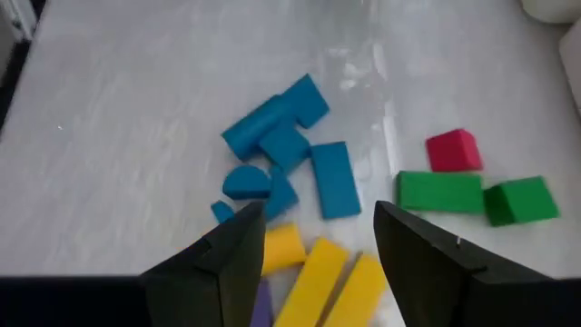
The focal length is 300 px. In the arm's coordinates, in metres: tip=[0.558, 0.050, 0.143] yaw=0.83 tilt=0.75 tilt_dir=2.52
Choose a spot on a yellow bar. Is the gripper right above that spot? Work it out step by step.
Yellow bar: at (317, 272)
Going straight down, the gripper lands at: (321, 247)
Offset right in the picture ≈ -0.003 m
Offset up in the picture ≈ -0.018 m
Picture right, in the arm's axes = (cos(yaw), sin(yaw)) = (cos(0.83), sin(0.83)) = (0.675, 0.738)
Picture up, in the arm's axes = (-sin(yaw), cos(yaw)) = (-0.738, 0.675)
Move = offset right × picture right + offset up × picture up = -0.003 × (0.675, 0.738) + (-0.018) × (-0.738, 0.675) = (0.011, -0.014) m
Target = tip + move = (0.558, 0.050) + (0.011, -0.014) = (0.569, 0.036) m
Distance to move = √(0.011² + (-0.014)²) = 0.018 m
Lined up (within 0.02 m)? 0.018 < 0.02, so yes
